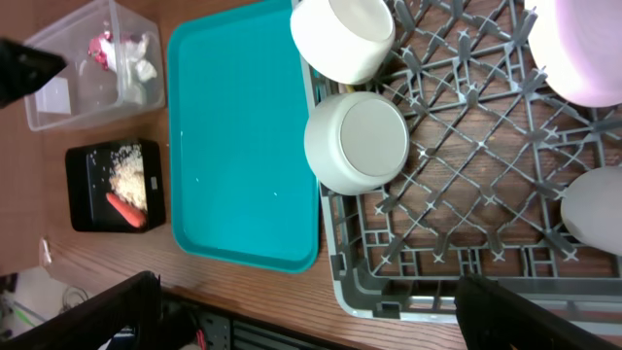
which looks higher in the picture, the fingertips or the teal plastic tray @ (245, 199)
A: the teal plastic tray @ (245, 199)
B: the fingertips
A

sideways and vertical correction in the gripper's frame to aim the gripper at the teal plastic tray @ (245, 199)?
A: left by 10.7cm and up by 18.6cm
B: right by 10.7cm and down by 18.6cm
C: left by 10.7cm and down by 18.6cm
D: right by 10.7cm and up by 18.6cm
C

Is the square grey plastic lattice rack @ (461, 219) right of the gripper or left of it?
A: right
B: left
A

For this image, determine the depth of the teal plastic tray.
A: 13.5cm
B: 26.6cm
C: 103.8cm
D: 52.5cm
D

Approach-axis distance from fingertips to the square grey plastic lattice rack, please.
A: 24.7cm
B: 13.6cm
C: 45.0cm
A

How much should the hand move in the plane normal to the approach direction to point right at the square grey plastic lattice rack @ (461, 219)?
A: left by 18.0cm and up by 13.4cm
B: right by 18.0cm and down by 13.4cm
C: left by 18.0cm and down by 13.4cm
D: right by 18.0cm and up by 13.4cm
B

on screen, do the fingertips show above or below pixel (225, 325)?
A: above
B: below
A

